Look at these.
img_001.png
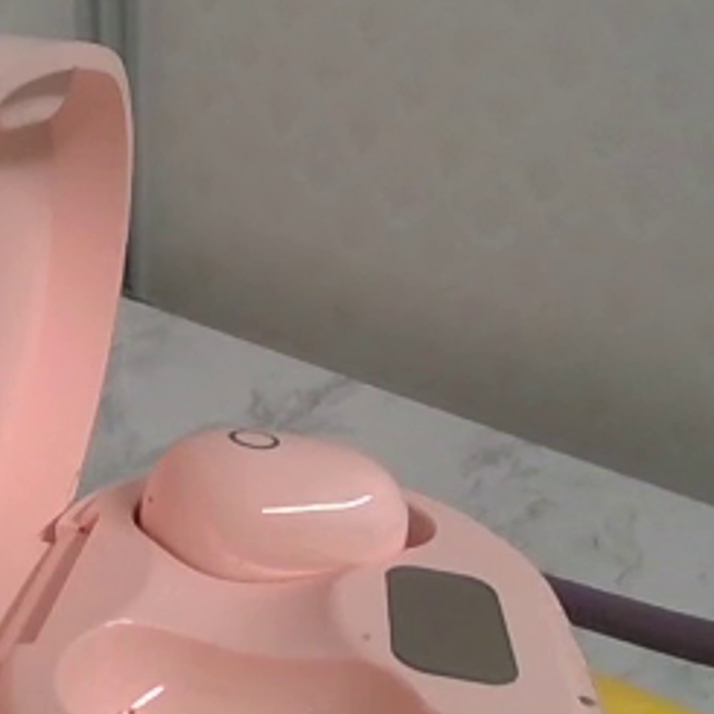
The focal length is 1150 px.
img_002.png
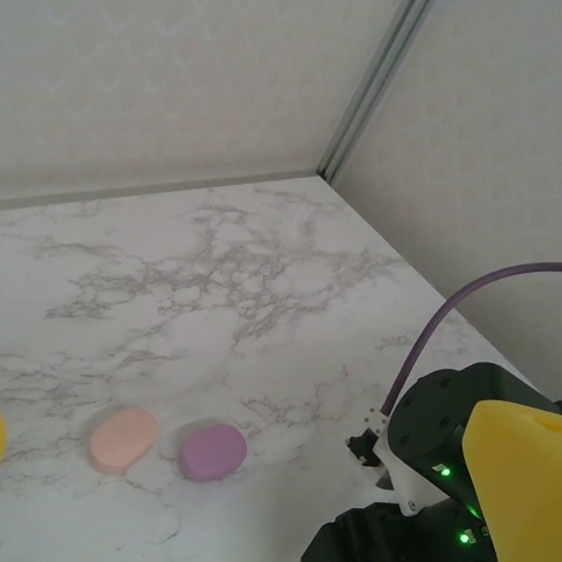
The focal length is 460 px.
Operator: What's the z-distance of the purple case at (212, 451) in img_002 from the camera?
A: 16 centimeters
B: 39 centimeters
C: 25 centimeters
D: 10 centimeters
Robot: B: 39 centimeters
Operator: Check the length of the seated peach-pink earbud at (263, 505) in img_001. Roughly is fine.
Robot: 2 centimeters.
